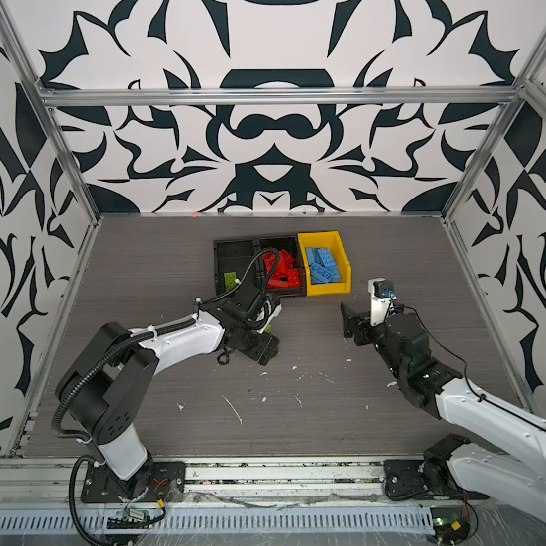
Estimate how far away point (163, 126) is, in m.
1.043
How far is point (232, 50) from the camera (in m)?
0.887
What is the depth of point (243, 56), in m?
0.897
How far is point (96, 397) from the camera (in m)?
0.460
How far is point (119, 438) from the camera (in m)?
0.546
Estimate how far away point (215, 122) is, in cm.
103.3
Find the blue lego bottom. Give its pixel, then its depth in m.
(324, 270), 1.047 m
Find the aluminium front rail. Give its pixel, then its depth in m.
(1, 484), 0.765 m
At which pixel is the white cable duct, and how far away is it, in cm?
(352, 520), 71.7 cm
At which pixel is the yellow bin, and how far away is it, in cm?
(328, 269), 106.0 cm
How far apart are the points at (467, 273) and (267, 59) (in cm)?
85.3
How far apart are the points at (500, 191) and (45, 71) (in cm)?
123.1
